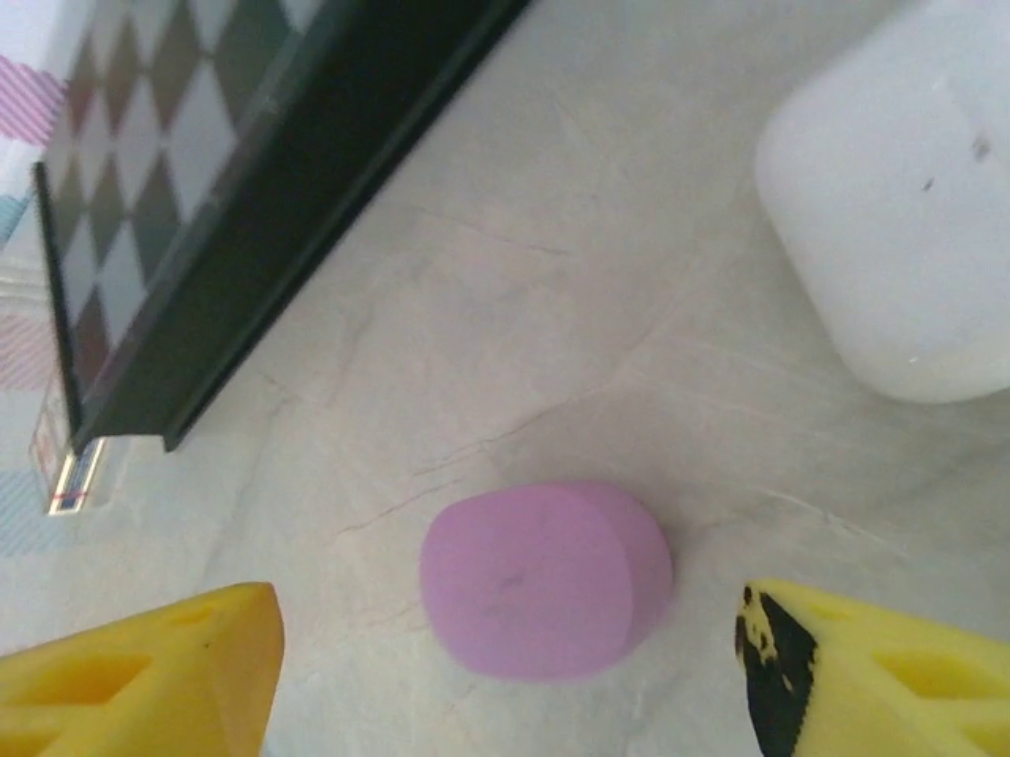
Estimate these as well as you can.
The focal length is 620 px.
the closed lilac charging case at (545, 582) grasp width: 40 millimetres.
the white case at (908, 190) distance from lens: 92 millimetres.
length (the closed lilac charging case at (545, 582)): 59 millimetres.
